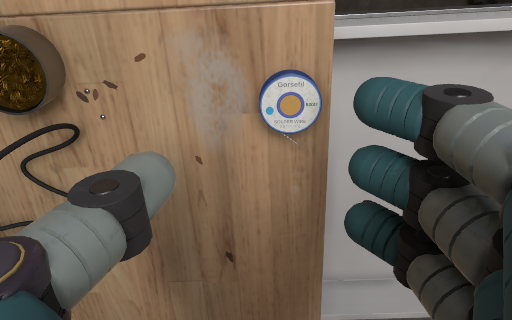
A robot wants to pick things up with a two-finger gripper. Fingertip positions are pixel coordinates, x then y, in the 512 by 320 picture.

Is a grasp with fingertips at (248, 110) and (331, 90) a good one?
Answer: Yes

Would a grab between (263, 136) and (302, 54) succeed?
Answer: Yes

